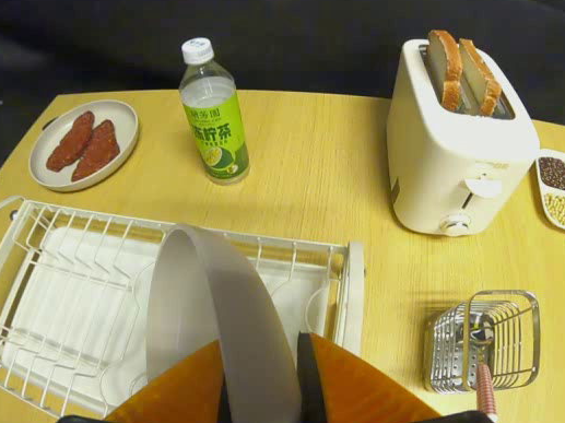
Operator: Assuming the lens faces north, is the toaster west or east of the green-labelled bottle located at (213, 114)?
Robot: East
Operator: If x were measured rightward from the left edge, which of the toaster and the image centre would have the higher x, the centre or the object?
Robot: The object
